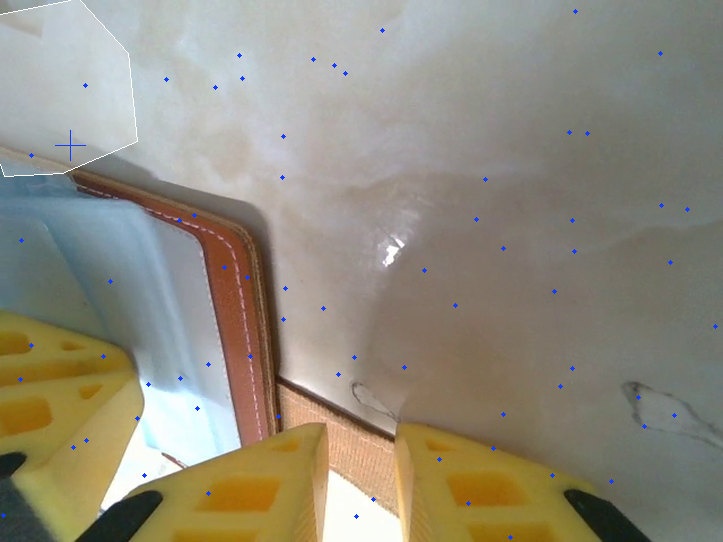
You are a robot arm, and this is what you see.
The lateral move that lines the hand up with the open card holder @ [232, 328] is 0.029 m to the left.
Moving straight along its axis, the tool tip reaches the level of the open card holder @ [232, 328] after 0.015 m.
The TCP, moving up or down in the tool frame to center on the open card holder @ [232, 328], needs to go 0.019 m up.
